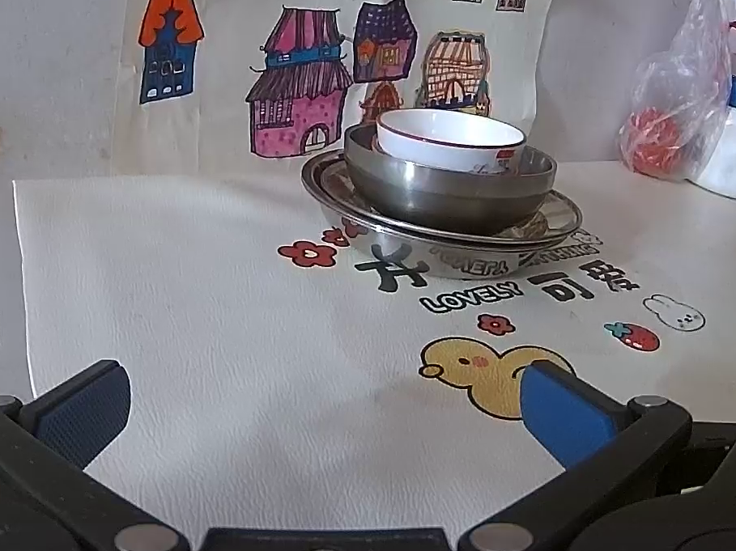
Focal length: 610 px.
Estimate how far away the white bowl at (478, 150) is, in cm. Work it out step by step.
Real span ~ 7.8 cm
Edge pixels: (377, 131), (519, 149)
Span in pixels = sqrt((519 - 377)**2 + (149 - 131)**2) = 143 px
Distance from the camera = focal length * real span / span in pixels = 610 * 7.8 / 143 = 33.3 cm
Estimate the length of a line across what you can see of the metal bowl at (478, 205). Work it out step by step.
Real span ~ 11.2 cm
Edge pixels: (349, 170), (546, 196)
Span in pixels = sqrt((546 - 349)**2 + (196 - 170)**2) = 199 px
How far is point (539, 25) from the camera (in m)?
0.520
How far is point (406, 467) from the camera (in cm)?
19.1
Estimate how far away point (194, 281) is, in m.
0.287
